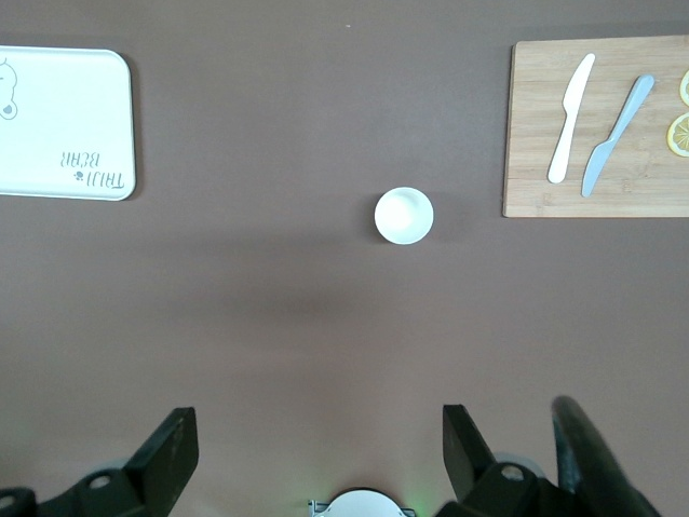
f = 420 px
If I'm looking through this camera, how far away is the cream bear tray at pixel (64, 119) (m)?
0.643

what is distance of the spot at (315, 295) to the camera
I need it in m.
0.670

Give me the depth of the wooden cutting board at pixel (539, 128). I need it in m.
0.580

